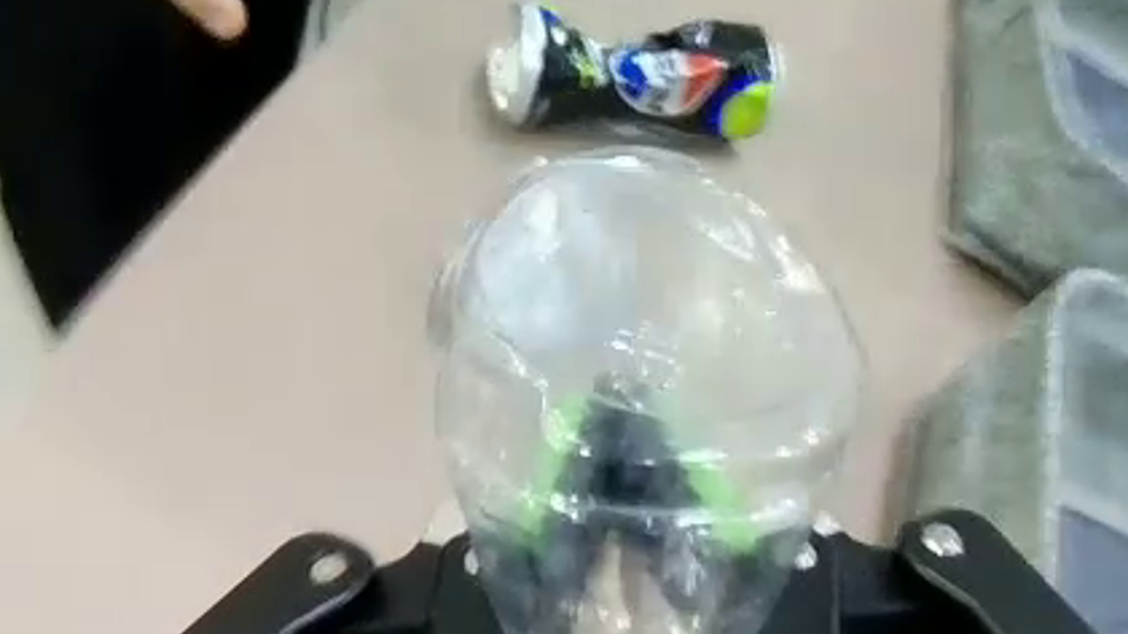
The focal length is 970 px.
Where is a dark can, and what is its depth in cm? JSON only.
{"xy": [702, 76], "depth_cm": 39.0}
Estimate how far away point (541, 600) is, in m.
0.099
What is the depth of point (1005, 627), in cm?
9.3
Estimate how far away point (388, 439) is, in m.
0.301
